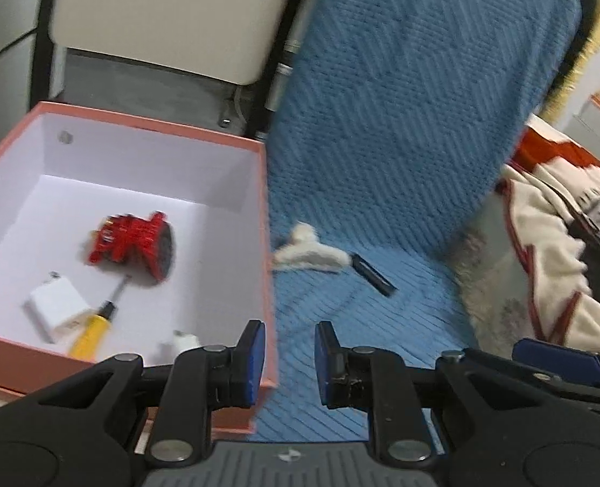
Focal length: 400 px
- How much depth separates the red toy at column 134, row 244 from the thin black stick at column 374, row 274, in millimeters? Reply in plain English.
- The gap is 170 millimetres.
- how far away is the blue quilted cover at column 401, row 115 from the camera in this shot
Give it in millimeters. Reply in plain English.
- Its depth is about 522 millimetres.
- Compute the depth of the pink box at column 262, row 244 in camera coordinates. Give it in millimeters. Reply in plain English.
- It's about 383 millimetres away.
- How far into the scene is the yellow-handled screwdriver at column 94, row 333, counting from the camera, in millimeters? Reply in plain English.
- 357 millimetres or so.
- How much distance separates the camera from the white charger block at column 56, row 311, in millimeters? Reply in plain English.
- Estimated at 344 millimetres.
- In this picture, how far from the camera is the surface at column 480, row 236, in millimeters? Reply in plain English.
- Looks like 630 millimetres.
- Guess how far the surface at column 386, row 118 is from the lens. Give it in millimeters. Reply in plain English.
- About 523 millimetres.
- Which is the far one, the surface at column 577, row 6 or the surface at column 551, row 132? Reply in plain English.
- the surface at column 551, row 132
